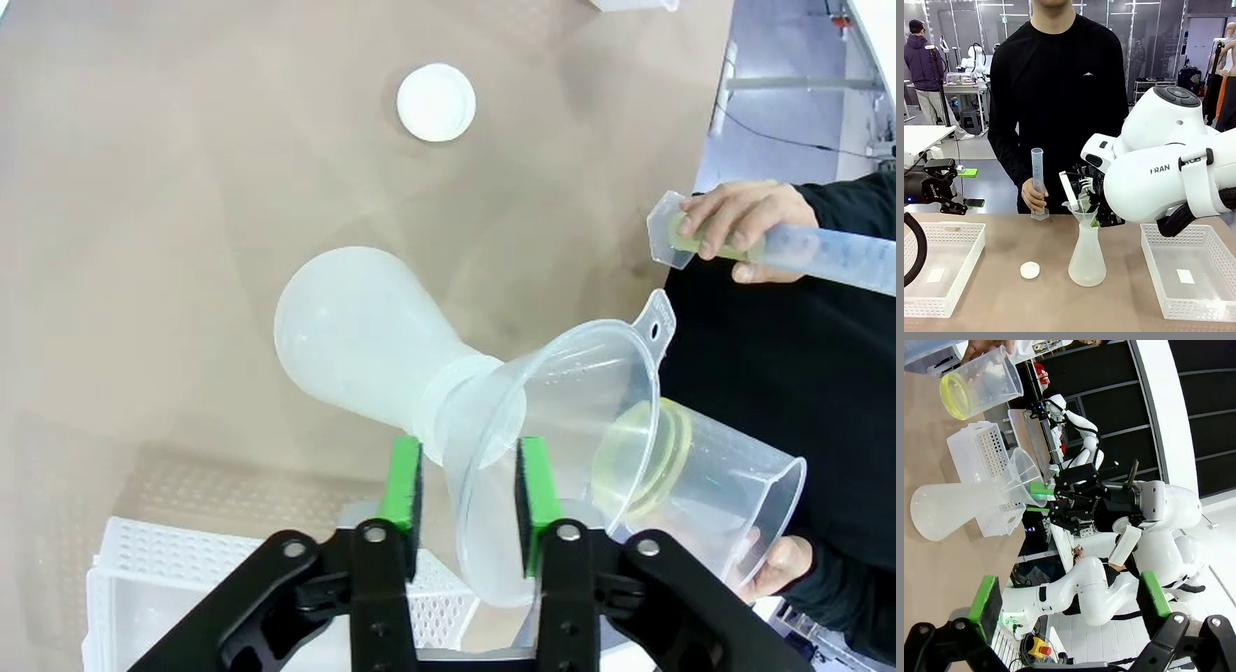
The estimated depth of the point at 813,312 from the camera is 15.8 in.
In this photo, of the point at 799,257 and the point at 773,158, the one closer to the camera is the point at 799,257.
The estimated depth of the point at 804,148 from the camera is 83.1 in.
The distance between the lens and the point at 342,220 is 12.4 in.
